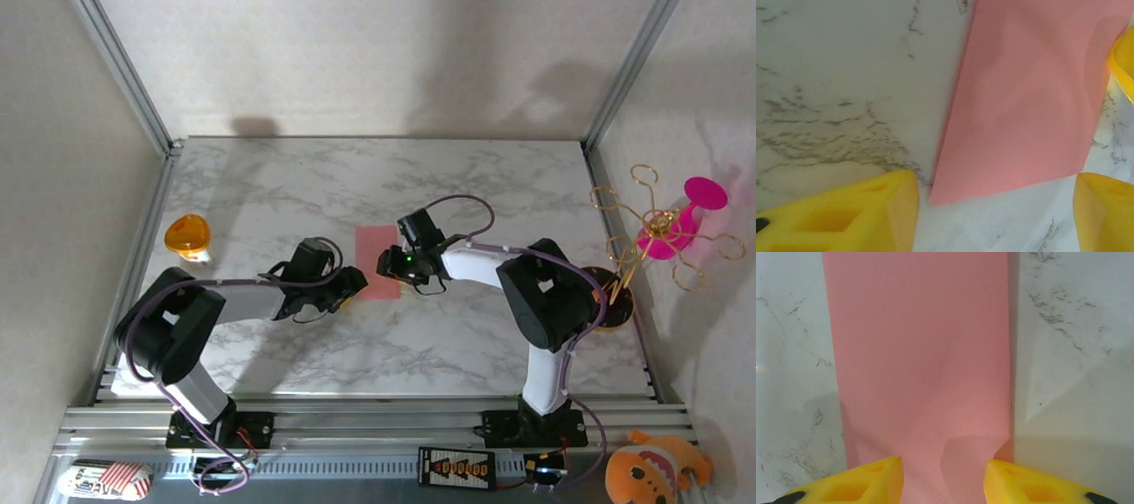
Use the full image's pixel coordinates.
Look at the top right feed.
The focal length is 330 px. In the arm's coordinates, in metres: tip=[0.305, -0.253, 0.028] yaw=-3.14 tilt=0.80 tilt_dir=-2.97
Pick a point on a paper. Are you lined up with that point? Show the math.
Paper: pixel (1053, 46)
Where the gripper would land if it went straight down: (957, 161)
Error right in the image ≈ 0.046 m
Error up in the image ≈ 0.031 m
Image right, in the arm's axes = (cos(yaw), sin(yaw)) = (cos(-3.14), sin(-3.14)) = (-1.000, -0.002)
Image up, in the arm's axes = (-sin(yaw), cos(yaw)) = (0.002, -1.000)
Move = error right * image right + error up * image up = 0.046 * (-1.000, -0.002) + 0.031 * (0.002, -1.000) = (-0.046, -0.031) m
New position = tip + move = (0.305, -0.253) + (-0.046, -0.031) = (0.259, -0.284) m
Length of the move = sqrt((-0.046)^2 + (-0.031)^2) = 0.055 m
Lined up (within 0.02 m)? 0.055 >= 0.02, so no
